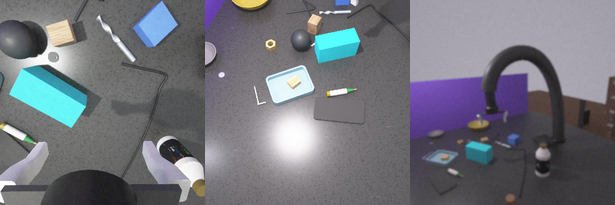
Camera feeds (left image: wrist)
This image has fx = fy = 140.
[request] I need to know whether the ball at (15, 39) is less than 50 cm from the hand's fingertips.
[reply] Yes
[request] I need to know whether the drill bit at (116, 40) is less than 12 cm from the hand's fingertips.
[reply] No
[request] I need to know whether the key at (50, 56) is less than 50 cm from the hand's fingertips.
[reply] Yes
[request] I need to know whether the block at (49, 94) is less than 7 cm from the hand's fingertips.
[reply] No
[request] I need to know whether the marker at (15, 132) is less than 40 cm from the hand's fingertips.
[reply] Yes
